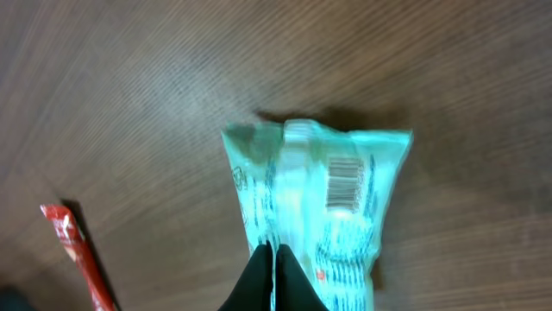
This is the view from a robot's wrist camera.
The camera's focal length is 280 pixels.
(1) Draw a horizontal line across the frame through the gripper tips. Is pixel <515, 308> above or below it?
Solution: Pixel <515, 308> appears below the gripper tips in the frame.
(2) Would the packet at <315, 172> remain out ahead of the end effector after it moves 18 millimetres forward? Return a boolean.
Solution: True
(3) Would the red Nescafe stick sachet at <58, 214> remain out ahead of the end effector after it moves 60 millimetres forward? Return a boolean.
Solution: True
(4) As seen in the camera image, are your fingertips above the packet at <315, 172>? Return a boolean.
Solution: False.
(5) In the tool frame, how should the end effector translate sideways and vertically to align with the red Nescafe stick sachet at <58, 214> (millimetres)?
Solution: Go 199 millimetres left and 85 millimetres down.
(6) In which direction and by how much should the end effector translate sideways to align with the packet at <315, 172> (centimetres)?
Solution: Best guess: 1.7 centimetres right.
